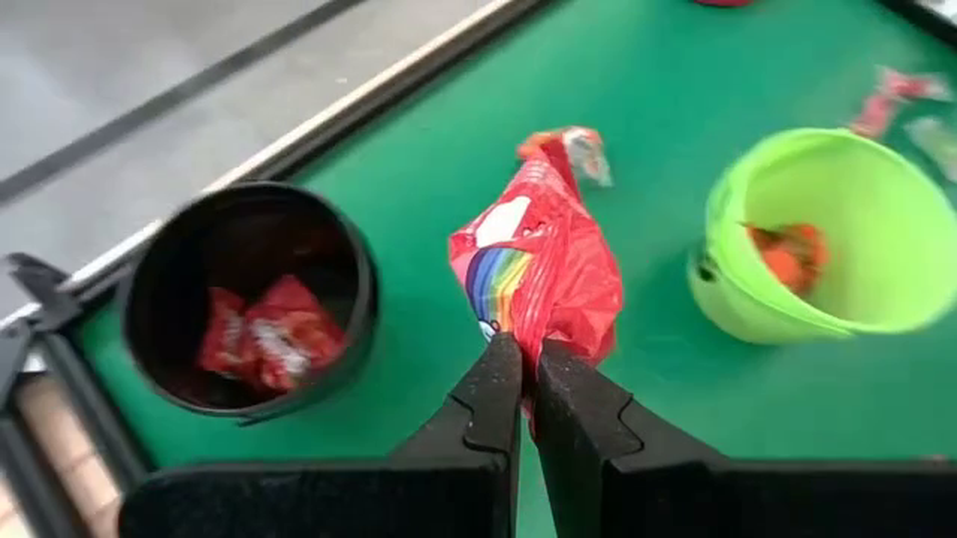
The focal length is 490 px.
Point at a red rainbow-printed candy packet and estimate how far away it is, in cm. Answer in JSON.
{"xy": [539, 260], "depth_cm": 12.1}
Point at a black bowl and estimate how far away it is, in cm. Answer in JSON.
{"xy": [247, 301], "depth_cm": 38.6}
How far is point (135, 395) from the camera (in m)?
0.372
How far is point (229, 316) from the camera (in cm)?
33.8
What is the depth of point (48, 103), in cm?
147.4
